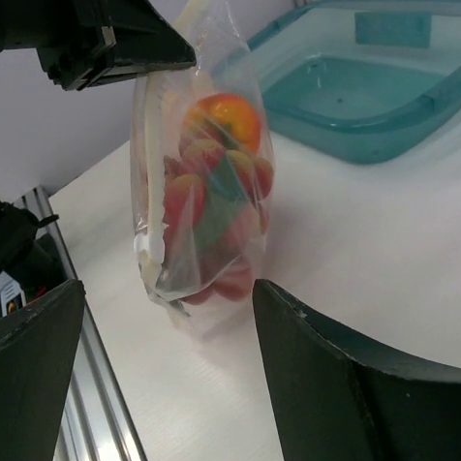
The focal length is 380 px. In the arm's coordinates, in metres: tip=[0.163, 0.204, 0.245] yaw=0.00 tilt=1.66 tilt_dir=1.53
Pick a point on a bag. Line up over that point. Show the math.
Bag: pixel (191, 227)
Where the gripper would land: (292, 454)
Gap right in the picture: about -0.011 m
Gap up in the picture: about 0.098 m
Picture right, in the arm's axes = (cos(yaw), sin(yaw)) = (cos(0.00), sin(0.00)) = (1.000, 0.000)
Picture up, in the arm's axes = (-sin(yaw), cos(yaw)) = (0.000, 1.000)
Move = gap right * picture right + gap up * picture up = -0.011 * (1.000, 0.000) + 0.098 * (0.000, 1.000) = (-0.011, 0.098) m
Goal = tip + move = (0.163, 0.204) + (-0.011, 0.098) = (0.152, 0.302) m
Distance to move = sqrt((-0.011)^2 + 0.098^2) = 0.099 m
Lined up before the move (within 0.02 m)? 0.099 >= 0.02, so no
